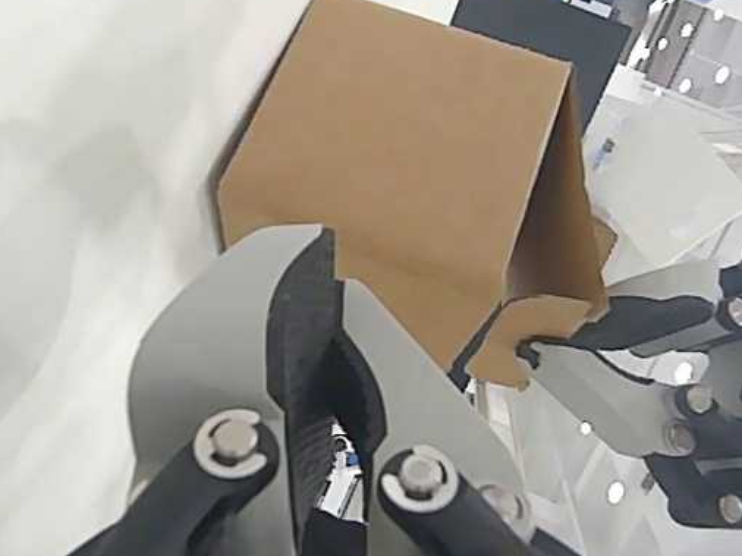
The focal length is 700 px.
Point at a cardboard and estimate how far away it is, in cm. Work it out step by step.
Position in the image: (437, 147)
Edges: (264, 92), (599, 264)
Size in pixels = √((599 − 264)² + (264 − 92)²) = 377 px
Actual size ≈ 11.1 cm
Depth = focal length × actual size / size in pixels = 700 × 11.1 / 377 = 20.6 cm
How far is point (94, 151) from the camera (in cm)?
13.0
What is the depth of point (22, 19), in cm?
9.6
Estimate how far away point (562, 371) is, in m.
0.21
